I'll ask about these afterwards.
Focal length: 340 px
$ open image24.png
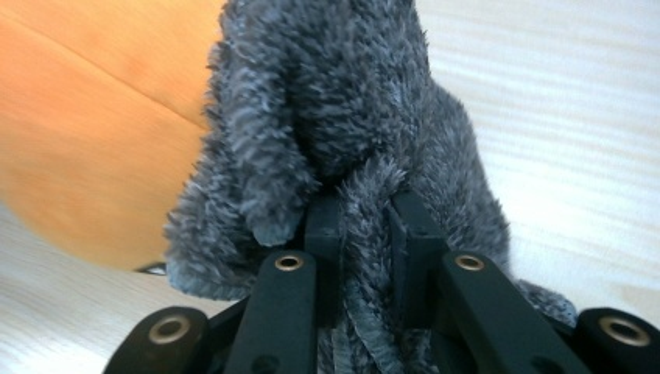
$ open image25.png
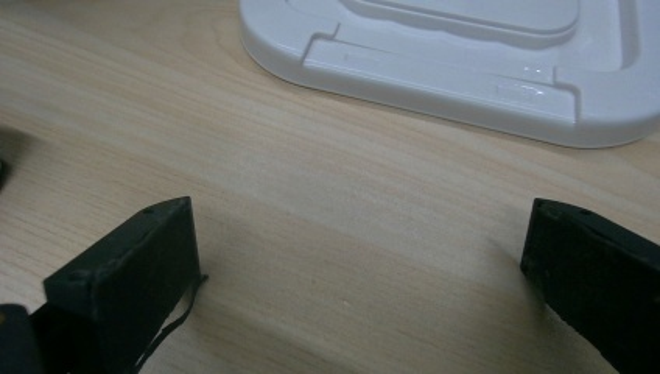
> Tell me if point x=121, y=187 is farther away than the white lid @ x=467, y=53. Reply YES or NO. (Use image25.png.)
NO
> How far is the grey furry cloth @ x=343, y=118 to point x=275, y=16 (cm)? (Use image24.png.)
Close to 2.8 centimeters.
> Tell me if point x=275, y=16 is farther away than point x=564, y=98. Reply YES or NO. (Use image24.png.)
NO
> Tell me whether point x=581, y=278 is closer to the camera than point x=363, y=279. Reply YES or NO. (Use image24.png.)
NO
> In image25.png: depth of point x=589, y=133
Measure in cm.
Roughly 11.5 centimeters.
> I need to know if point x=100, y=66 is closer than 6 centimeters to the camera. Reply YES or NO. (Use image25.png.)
NO
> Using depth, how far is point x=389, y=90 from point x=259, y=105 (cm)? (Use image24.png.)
Roughly 3.6 centimeters.
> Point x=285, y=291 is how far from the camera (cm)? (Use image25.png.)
Its depth is about 9.4 centimeters.
